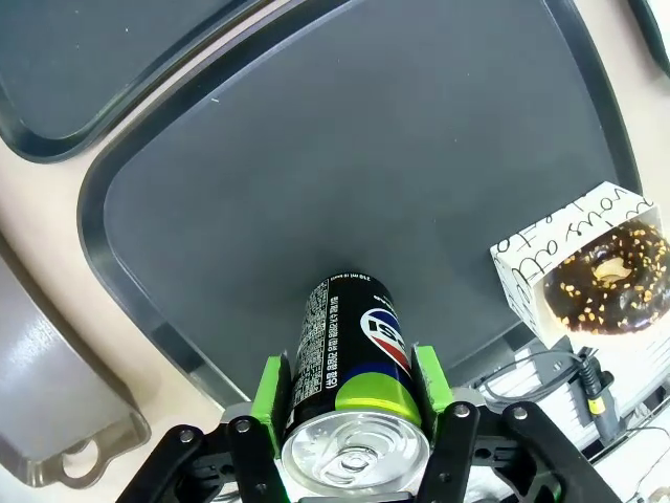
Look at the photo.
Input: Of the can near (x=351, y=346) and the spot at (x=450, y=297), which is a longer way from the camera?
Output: spot at (x=450, y=297)
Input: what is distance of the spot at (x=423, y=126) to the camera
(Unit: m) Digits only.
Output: 0.20
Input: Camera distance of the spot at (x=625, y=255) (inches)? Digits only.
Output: 7
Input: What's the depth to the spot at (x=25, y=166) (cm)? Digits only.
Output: 19
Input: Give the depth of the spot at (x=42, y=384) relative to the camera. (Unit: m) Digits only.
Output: 0.25
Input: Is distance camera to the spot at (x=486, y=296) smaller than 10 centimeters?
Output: no
